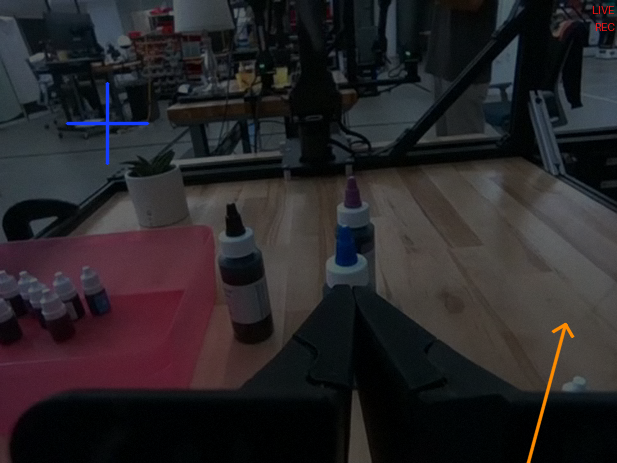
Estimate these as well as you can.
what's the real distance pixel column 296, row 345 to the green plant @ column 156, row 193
0.566 meters
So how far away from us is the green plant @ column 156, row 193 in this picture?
0.591 meters
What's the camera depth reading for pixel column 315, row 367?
0.063 meters
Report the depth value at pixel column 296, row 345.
0.071 meters
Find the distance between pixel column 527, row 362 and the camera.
0.309 meters
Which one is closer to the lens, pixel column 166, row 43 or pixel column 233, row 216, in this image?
pixel column 233, row 216
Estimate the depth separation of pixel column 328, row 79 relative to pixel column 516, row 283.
0.258 meters
